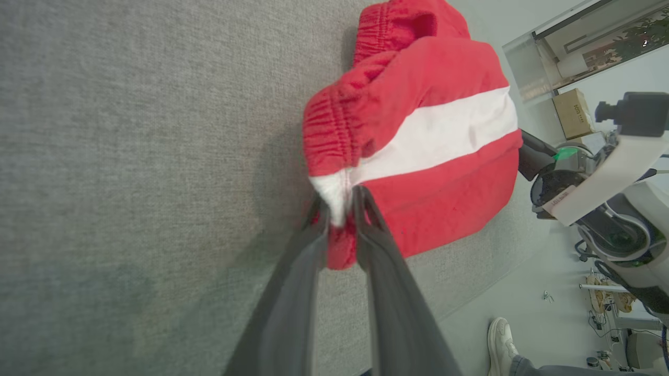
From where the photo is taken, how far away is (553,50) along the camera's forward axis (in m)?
3.131

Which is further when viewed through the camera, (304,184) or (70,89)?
(304,184)

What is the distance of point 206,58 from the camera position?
0.109m

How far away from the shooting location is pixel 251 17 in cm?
12.6

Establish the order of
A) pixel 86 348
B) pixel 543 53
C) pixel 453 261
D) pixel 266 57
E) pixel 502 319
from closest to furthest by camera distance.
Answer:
1. pixel 86 348
2. pixel 266 57
3. pixel 453 261
4. pixel 502 319
5. pixel 543 53

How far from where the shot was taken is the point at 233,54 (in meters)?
0.117

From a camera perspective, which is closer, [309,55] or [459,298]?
[309,55]

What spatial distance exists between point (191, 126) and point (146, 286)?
61 mm

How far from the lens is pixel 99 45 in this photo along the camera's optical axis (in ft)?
0.281

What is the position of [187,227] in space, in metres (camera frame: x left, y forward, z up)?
(0.056, 0.096, -0.018)

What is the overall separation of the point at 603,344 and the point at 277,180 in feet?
11.384

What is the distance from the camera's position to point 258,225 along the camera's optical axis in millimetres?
114

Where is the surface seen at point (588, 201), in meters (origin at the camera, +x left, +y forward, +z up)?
(-0.170, 0.163, -0.013)

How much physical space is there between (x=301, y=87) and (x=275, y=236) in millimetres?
80

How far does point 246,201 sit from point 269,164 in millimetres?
21

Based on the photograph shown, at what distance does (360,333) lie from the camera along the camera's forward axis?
14.9 centimetres

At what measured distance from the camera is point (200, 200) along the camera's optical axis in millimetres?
100

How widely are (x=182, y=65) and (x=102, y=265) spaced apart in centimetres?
7.9

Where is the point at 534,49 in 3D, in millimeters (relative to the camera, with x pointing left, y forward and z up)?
(-2479, 3043, 1630)

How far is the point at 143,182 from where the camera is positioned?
0.293 feet

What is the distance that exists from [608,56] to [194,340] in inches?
176.43

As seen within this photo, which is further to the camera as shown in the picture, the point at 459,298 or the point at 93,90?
the point at 459,298

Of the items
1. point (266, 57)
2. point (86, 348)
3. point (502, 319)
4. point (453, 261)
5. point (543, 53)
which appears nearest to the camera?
point (86, 348)
